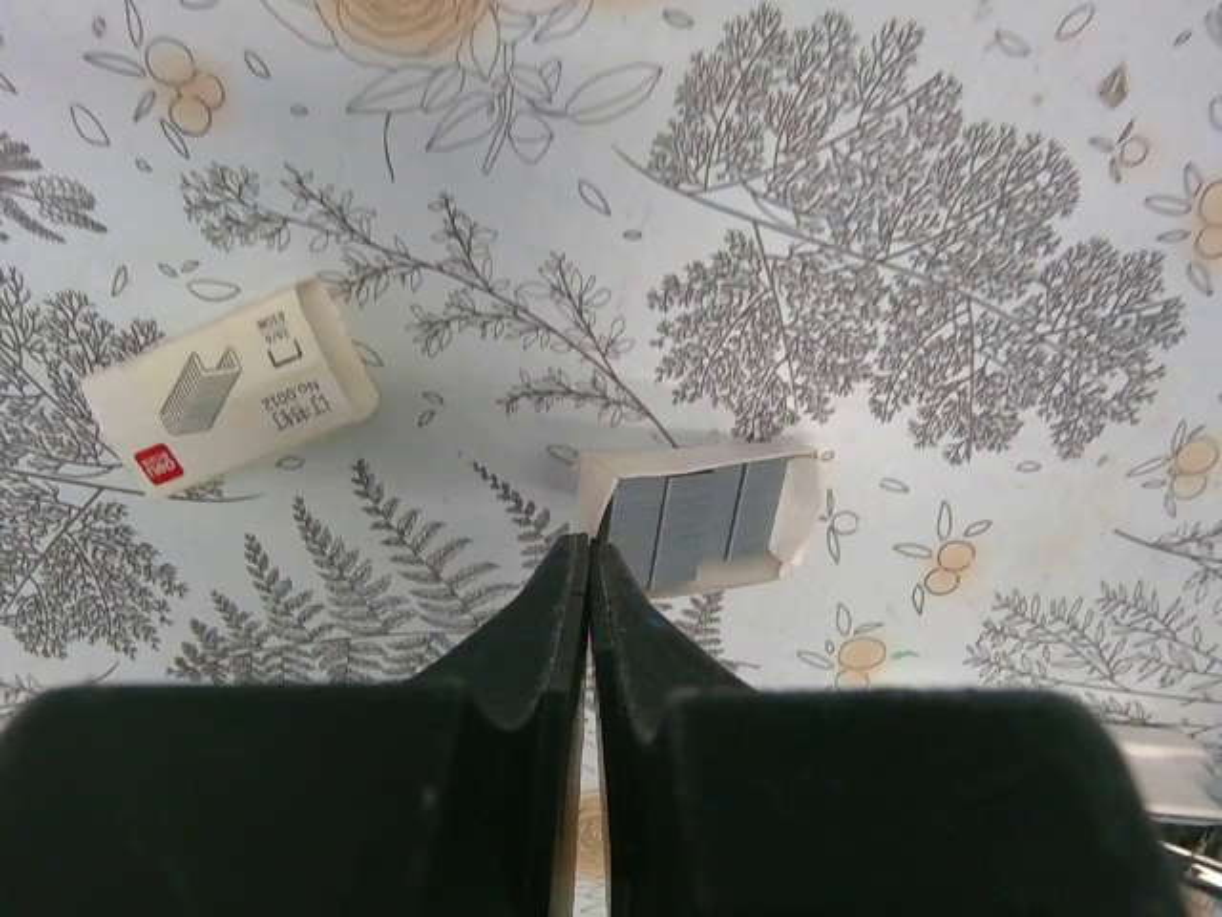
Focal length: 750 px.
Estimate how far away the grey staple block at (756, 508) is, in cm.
19.3
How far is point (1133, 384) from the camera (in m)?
0.174
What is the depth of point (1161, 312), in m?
0.167
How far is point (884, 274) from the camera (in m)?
0.164
